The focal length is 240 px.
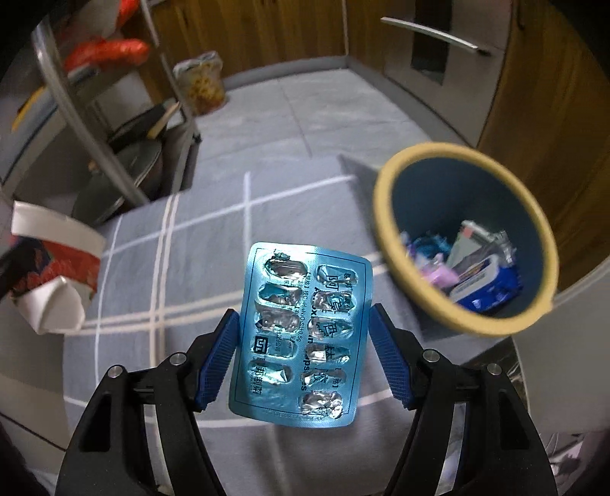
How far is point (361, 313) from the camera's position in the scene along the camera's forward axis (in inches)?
4.44

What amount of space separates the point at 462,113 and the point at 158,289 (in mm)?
800

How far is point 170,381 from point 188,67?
46.84 inches

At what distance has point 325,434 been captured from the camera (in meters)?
0.154

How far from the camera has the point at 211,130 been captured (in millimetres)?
866

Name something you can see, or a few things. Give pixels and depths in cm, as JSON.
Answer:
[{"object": "empty blue blister pack", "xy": [301, 340], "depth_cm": 10.7}]

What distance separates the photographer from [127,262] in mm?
271

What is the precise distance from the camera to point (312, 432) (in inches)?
6.17

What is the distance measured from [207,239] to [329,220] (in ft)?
0.489

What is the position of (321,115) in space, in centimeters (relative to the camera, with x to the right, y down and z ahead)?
(6.4, -53.3, 81.0)

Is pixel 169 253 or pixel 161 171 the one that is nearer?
pixel 169 253

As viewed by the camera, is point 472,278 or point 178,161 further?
point 178,161

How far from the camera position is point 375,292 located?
212 millimetres

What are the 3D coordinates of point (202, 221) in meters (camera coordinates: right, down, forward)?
(-0.136, -0.040, 0.287)

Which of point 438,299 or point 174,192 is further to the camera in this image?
point 174,192

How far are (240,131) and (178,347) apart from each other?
85.4cm

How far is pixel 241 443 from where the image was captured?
6.06 inches

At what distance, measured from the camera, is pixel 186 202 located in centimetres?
31.0
